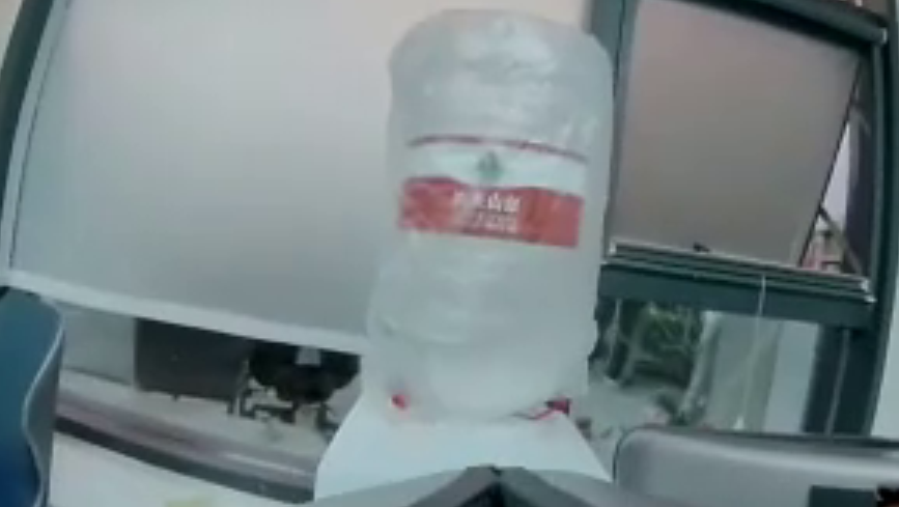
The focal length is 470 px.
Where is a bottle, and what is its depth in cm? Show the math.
Position in the image: (502, 122)
Opposite edges: (474, 417), (507, 14)
Size in pixels = √((507 − 474)² + (417 − 14)²) = 404 px
Real size ≈ 42.5 cm
Distance = focal length × real size / size in pixels = 470 × 42.5 / 404 = 49.4 cm
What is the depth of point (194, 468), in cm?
103.7
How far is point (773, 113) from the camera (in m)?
1.235
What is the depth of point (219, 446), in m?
1.149
